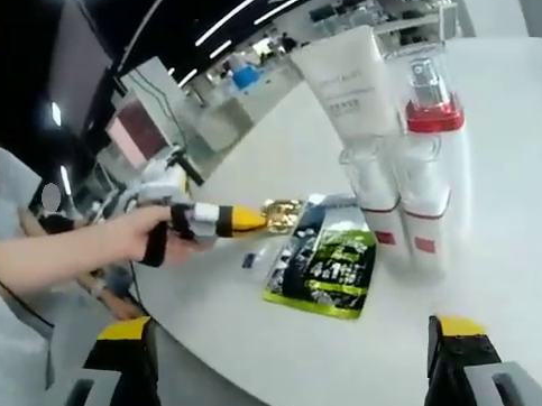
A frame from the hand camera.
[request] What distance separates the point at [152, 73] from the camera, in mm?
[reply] 3687 millimetres
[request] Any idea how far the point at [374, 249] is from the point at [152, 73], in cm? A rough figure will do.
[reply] 495 centimetres
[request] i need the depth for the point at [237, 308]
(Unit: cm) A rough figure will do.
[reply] 27 centimetres
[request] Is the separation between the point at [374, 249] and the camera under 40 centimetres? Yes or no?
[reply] Yes
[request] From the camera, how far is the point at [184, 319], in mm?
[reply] 307 millimetres
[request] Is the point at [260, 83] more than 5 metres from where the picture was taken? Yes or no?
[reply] No
